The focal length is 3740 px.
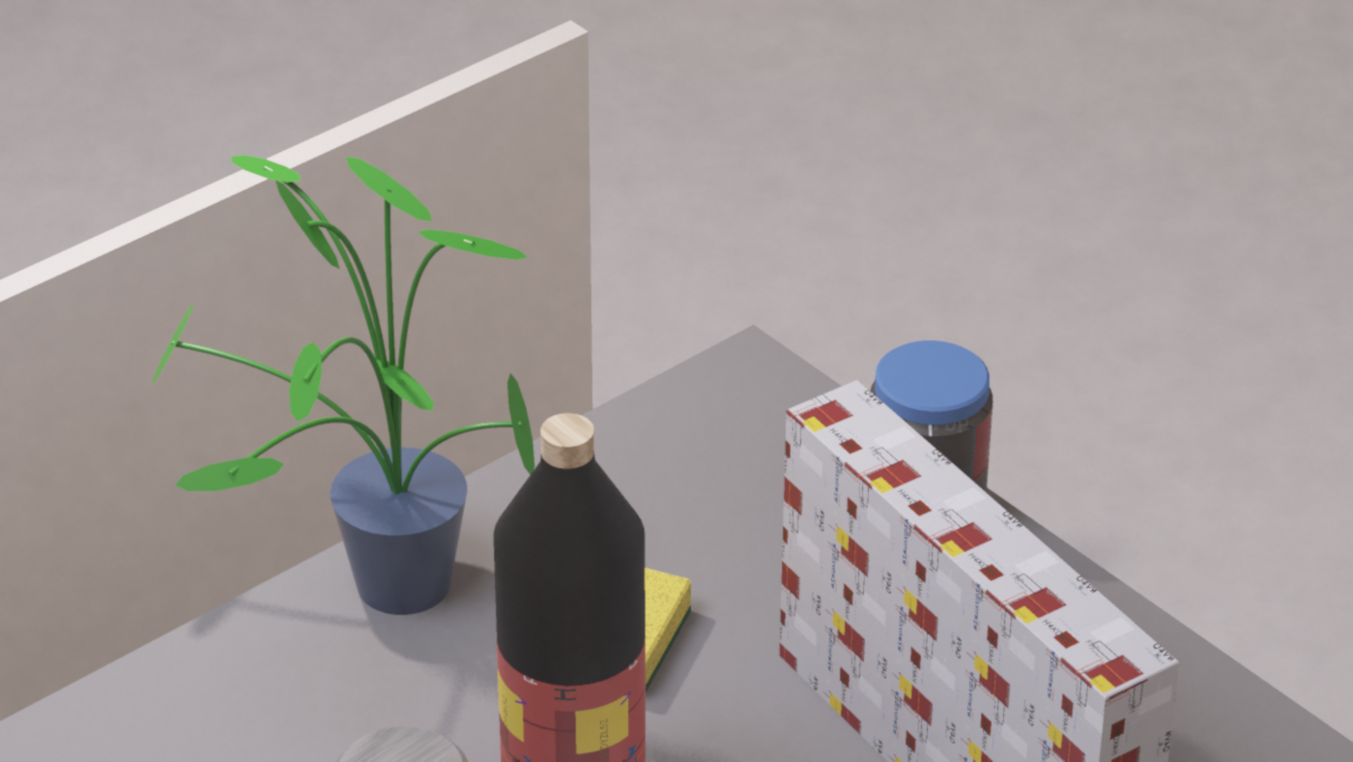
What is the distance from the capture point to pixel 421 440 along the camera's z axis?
9.300 feet

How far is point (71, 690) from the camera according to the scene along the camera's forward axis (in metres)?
2.398

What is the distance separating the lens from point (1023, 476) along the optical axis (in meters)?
3.577

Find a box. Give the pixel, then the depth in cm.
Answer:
(949, 608), 221.3 cm

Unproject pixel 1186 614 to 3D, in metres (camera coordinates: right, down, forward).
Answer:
(0.466, 0.214, 3.423)

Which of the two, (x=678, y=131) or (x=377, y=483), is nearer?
(x=377, y=483)

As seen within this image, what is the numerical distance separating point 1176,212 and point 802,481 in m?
1.682

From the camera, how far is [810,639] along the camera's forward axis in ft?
7.809

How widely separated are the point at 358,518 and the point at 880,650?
35.5 centimetres

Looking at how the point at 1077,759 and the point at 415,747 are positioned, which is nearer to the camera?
the point at 1077,759

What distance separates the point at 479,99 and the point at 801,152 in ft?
4.386

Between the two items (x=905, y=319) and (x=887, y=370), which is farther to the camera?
(x=905, y=319)

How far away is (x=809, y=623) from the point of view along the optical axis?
2373mm

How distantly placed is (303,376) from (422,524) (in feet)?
0.733

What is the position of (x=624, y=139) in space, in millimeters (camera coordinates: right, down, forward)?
(-56, -259, 4019)

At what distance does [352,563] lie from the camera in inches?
96.19

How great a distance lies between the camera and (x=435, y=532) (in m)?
2.406

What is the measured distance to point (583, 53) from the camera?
2745 mm
